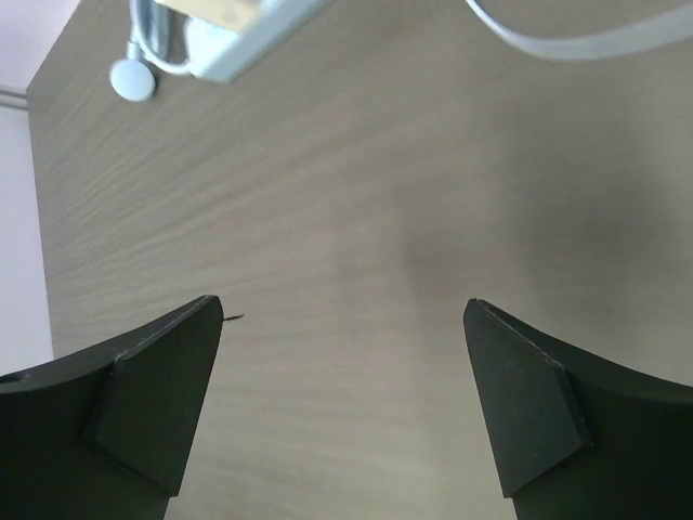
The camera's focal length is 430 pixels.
Operator: How far off is the white power strip at <220, 53> from the hand's fingertips (meters)?
Robot: 0.235
